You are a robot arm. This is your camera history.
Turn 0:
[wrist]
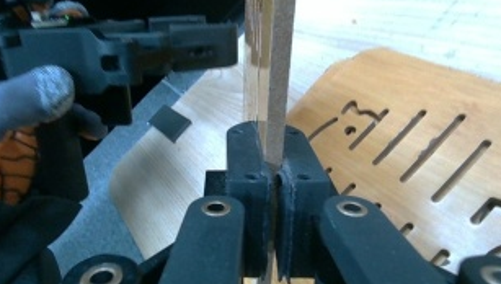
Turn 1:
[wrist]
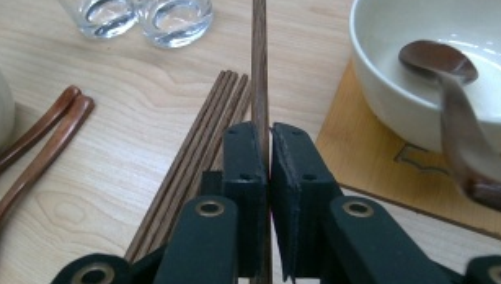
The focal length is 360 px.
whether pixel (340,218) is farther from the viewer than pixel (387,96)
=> No.
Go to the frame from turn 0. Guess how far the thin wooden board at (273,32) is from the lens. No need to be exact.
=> Maybe 3 inches.
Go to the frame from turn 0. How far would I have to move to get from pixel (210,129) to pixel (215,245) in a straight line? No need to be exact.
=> About 8 inches.
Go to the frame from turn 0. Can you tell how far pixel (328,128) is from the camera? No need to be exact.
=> 7 inches or so.
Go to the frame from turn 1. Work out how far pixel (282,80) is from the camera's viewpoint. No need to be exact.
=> Its depth is about 10 inches.
